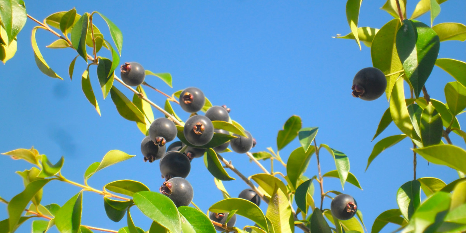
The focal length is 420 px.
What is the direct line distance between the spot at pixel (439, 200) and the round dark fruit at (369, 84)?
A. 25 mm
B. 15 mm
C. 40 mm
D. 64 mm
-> D
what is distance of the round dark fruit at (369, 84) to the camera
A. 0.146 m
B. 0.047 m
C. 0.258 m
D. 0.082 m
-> A
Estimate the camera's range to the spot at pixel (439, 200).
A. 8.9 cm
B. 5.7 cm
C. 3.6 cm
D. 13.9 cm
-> A
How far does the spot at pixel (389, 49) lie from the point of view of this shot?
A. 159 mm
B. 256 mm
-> A
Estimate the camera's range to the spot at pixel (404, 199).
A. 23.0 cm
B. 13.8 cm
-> B
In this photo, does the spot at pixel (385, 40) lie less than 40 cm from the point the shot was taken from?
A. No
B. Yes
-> B
